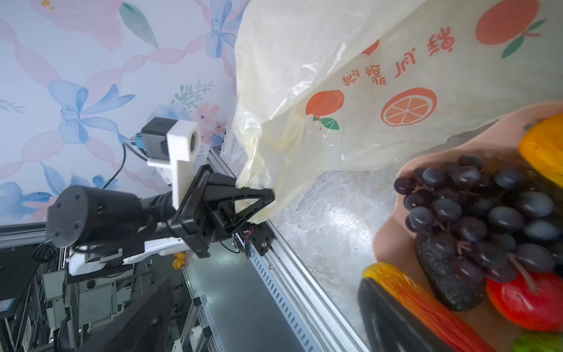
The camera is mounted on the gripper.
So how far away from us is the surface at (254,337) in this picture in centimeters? 52.1 centimetres, roughly.
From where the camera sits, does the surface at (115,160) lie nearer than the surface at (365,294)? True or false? False.
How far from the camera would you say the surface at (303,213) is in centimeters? Its depth is about 41.0 centimetres.
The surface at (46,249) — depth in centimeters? 60.8 centimetres.
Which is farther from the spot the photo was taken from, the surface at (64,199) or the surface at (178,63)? I think the surface at (178,63).
